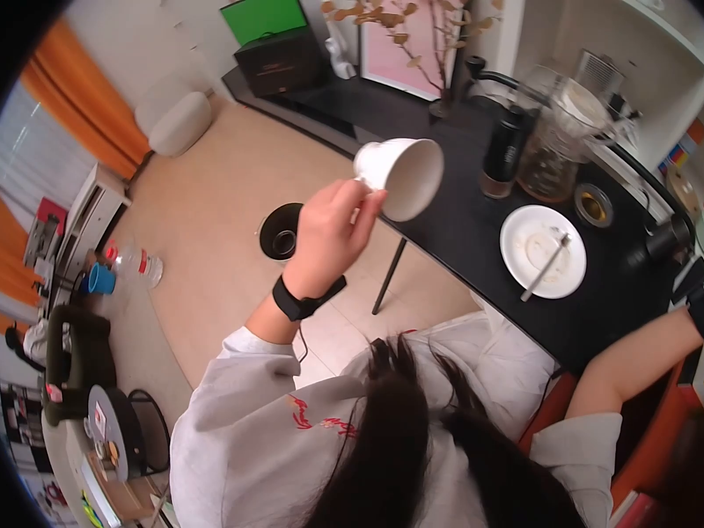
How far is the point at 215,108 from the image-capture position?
2.16 m

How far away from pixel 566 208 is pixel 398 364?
1.290ft

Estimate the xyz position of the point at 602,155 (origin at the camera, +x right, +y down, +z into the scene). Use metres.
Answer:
(0.475, -0.225, 0.317)

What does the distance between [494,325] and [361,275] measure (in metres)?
0.77

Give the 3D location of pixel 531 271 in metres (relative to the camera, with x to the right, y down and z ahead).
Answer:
(0.251, 0.009, 0.319)

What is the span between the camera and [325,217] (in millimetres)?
247

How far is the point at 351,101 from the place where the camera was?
1.11m

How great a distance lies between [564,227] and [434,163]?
9.61 inches

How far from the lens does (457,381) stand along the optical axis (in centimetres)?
39.9

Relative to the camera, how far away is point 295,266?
0.29m

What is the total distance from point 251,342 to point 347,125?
109.8 cm

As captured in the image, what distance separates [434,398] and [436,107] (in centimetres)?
89.1

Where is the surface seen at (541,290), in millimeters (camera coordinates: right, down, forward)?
(257, 34, 300)

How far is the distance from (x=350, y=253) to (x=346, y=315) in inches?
35.39

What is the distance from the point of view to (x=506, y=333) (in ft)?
1.33

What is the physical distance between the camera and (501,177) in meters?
0.34

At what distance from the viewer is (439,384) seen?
1.298 ft

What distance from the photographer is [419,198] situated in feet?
1.02
